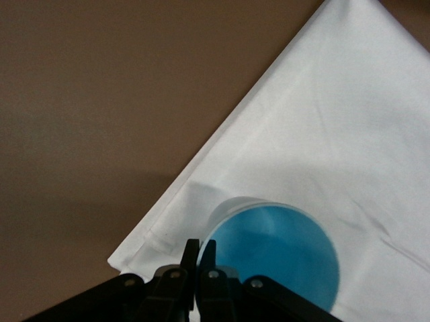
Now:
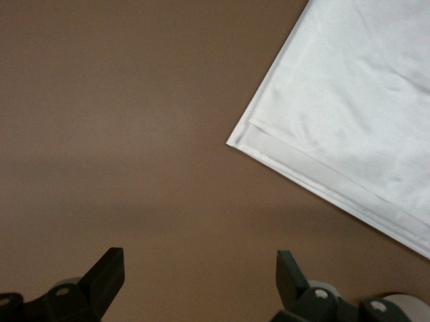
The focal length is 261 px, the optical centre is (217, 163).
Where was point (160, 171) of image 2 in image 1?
out of view
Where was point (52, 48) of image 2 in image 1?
out of view
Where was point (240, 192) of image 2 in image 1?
out of view
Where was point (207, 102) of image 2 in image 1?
[86, 193]
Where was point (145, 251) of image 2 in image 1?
out of view
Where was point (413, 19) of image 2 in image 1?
[375, 134]
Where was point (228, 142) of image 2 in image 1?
[109, 260]
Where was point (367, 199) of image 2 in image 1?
out of view
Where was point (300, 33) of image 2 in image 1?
[241, 120]
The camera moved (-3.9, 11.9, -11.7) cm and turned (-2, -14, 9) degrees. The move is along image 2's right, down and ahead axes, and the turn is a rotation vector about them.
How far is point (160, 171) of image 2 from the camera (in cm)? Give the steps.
In image 1: out of view, so can't triangulate
Estimated depth ≈ 38.3 cm
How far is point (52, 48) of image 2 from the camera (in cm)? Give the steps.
In image 1: out of view, so can't triangulate
Estimated depth ≈ 38.6 cm
